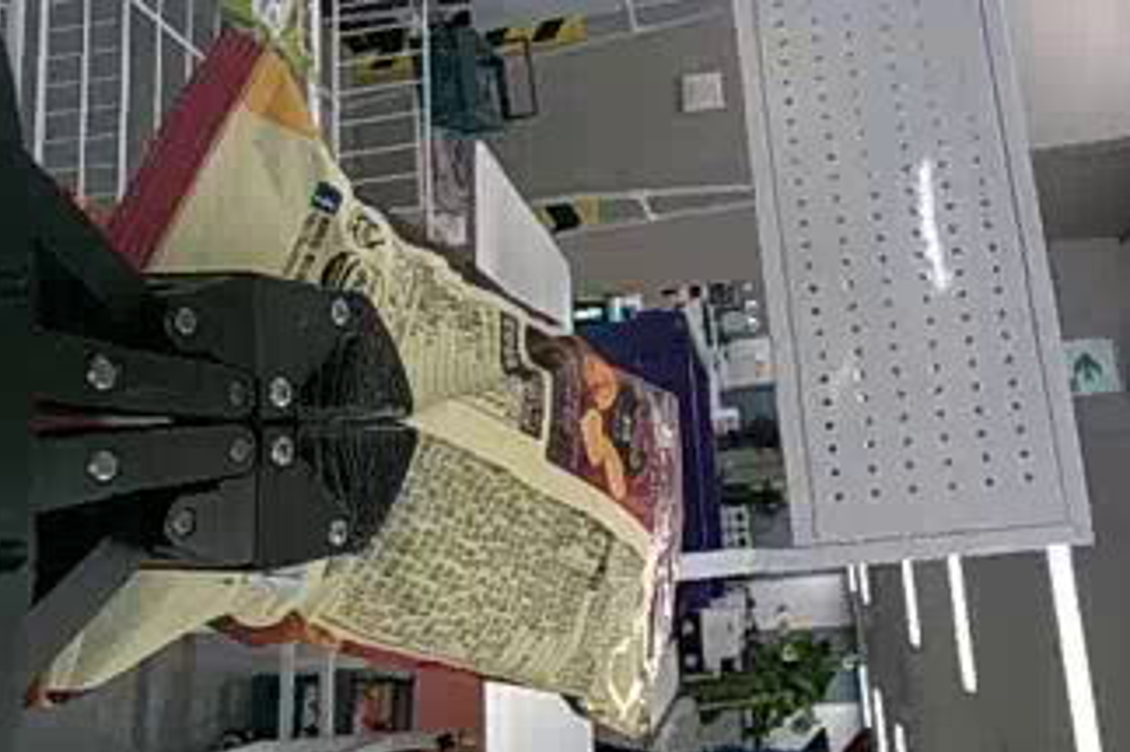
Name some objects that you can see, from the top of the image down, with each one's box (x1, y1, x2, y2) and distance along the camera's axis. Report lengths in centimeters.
1. white perforated metal panel: [738, 0, 1092, 556]; 50.8 cm
2. white table: [472, 143, 574, 332]; 152.8 cm
3. green exit sign: [1064, 339, 1123, 395]; 299.5 cm
4. green potted plant: [693, 630, 843, 742]; 815.1 cm

